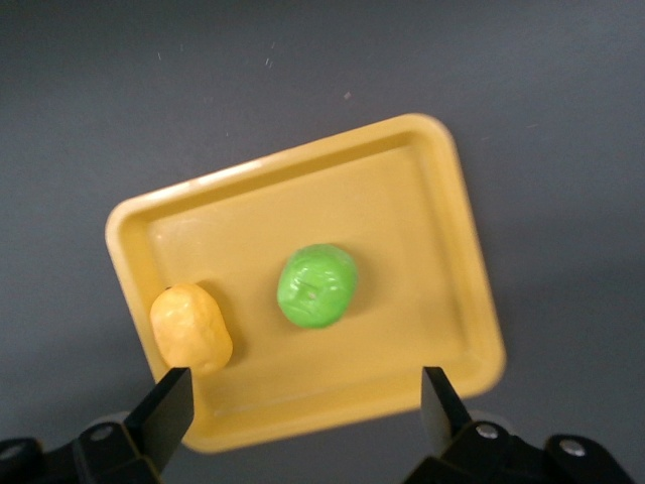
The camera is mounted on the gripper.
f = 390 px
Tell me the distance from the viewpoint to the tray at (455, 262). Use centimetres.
36.1 cm

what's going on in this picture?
a yellow tray sits on a dark grey surface with a round green item and a lumpy yellow-orange one in it, and black gripper parts show at the bottom edge.

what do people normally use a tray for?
it's used for holding or carrying things like food.

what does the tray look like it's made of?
smooth, hard plastic

